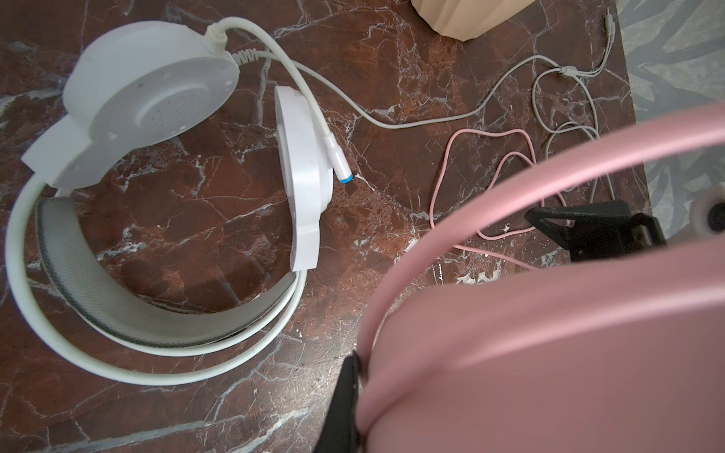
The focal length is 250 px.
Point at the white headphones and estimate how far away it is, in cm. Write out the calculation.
Location: (155, 76)
Edges: (91, 371), (258, 27)
Size in pixels = √((258 − 91)² + (371 − 27)²) = 382 px
True size ≈ 22.5 cm
Distance from the camera = focal length × true size ÷ size in pixels = 250 × 22.5 ÷ 382 = 14.7 cm
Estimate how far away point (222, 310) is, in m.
0.23
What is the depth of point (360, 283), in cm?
27.7
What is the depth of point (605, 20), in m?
0.47
